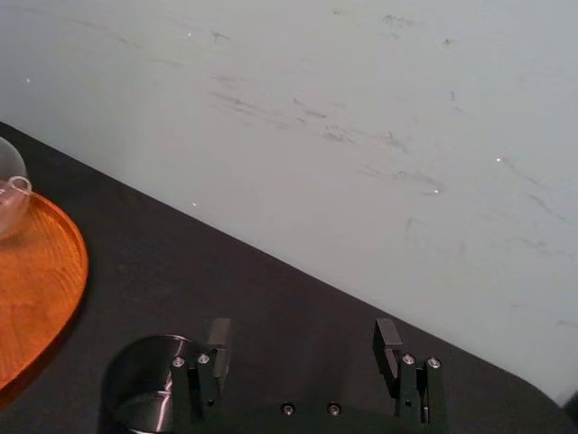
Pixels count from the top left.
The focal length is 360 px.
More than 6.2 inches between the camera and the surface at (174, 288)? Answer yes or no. Yes.
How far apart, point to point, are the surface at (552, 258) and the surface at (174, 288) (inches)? 14.5 inches.
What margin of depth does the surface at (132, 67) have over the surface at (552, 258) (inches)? 3.1 inches.
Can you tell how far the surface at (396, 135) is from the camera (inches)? 13.7 inches.
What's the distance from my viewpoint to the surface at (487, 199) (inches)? 13.4 inches.
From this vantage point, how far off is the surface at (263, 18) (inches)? 13.8 inches.
